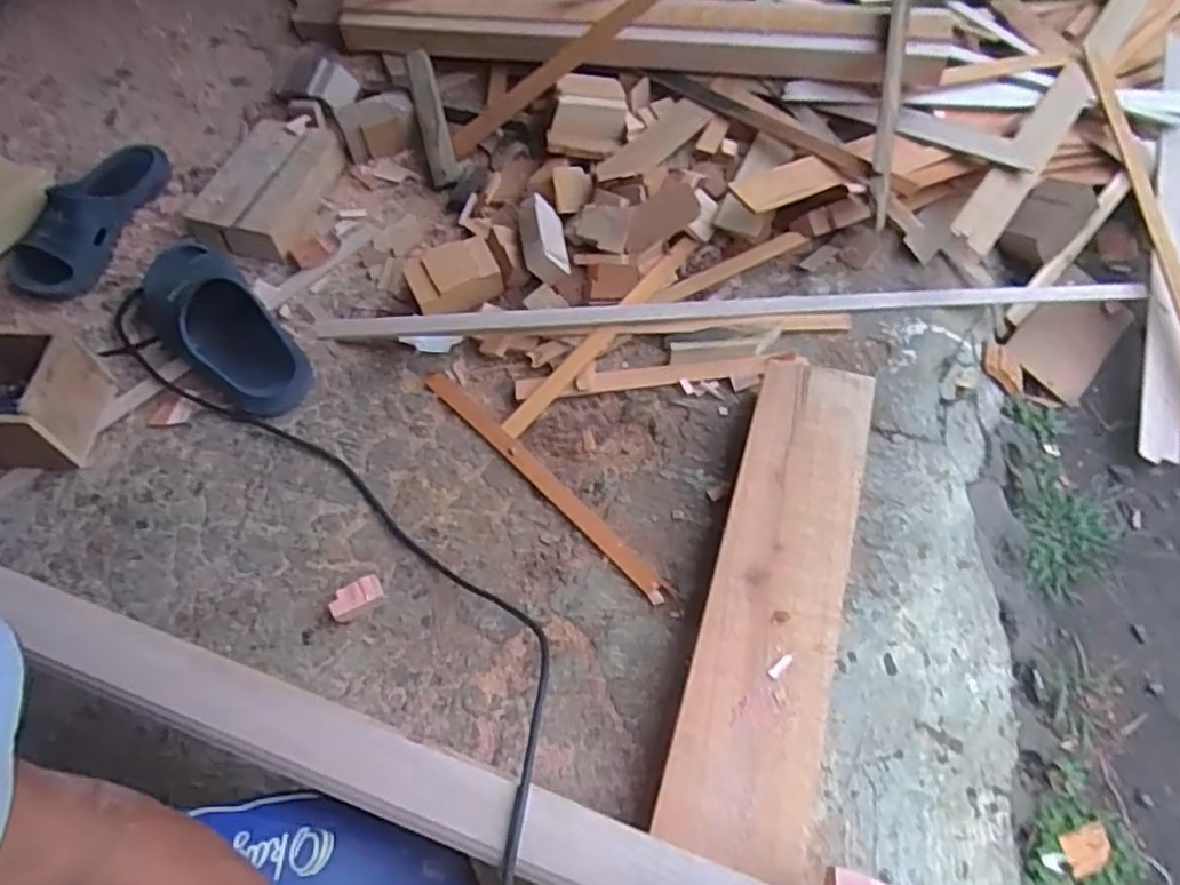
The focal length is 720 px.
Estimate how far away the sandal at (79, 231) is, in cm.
97.7
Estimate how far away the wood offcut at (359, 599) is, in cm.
73.7
